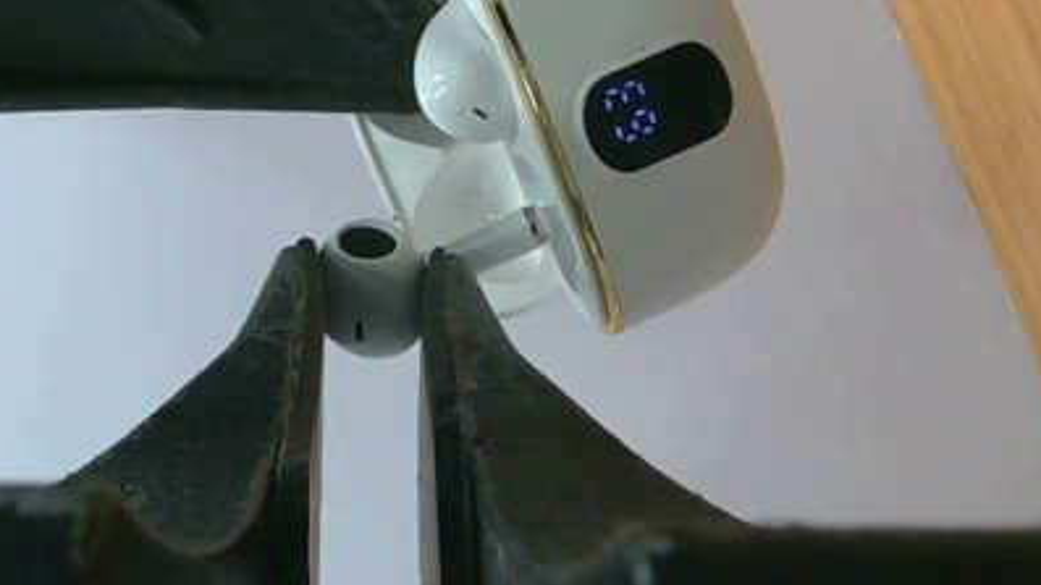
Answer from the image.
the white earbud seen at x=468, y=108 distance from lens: 14.2 centimeters.
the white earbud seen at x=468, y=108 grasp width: 1.2 centimeters.
